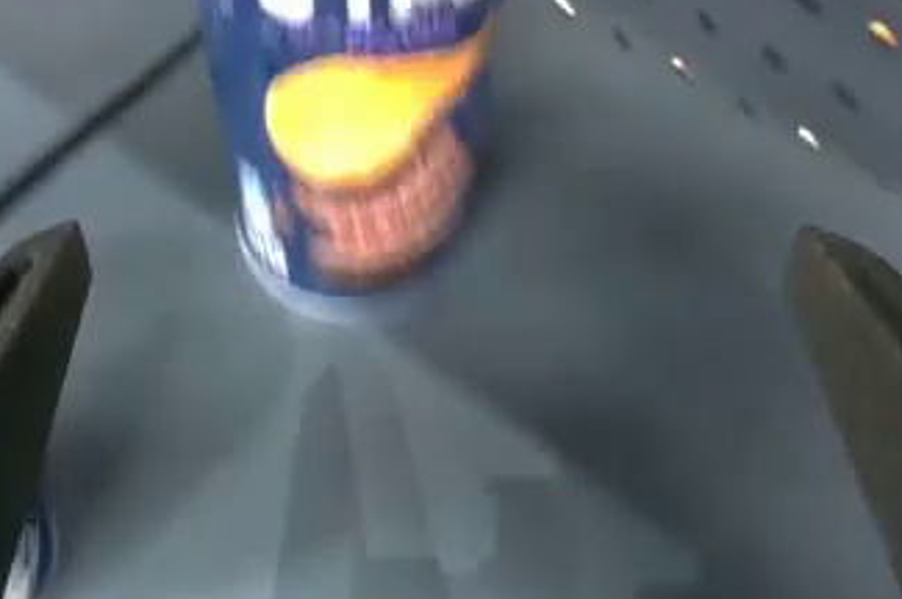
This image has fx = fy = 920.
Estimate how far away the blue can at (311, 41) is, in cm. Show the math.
Actual size ≈ 5.4 cm
Edge pixels: (209, 41), (487, 41)
Apparent size = 487 - 209 = 278 px
Depth = focal length * actual size / apparent size = 920 * 5.4 / 278 = 17.9 cm
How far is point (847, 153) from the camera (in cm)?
29.4
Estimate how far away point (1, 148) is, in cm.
28.4
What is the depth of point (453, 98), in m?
0.193
